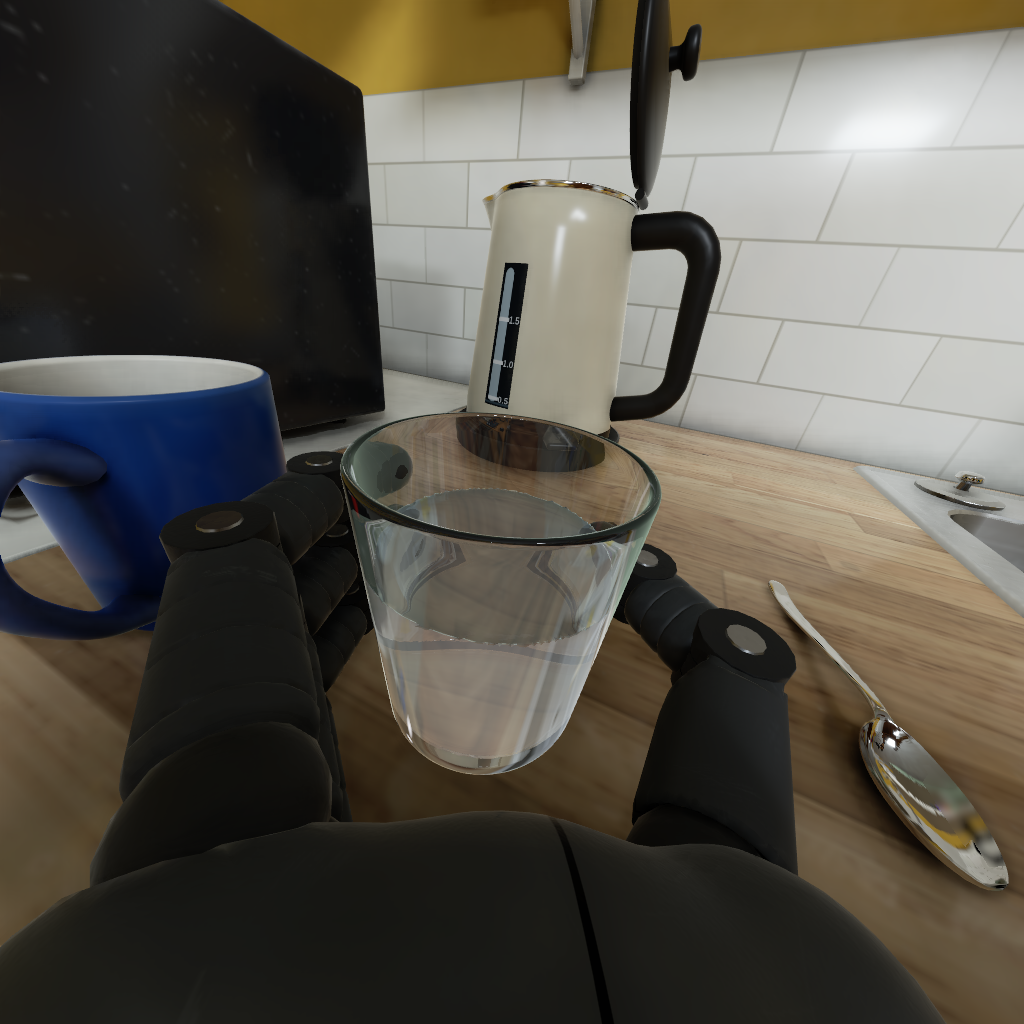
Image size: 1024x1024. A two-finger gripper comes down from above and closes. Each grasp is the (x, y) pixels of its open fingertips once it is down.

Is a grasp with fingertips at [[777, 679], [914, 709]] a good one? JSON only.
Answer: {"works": true}

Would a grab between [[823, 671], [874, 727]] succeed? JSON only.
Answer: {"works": false, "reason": "too_narrow"}

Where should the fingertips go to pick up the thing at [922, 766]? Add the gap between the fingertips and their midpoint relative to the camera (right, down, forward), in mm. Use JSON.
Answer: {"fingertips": [[798, 698], [897, 711]], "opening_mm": 40, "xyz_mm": [137, 79, 146]}

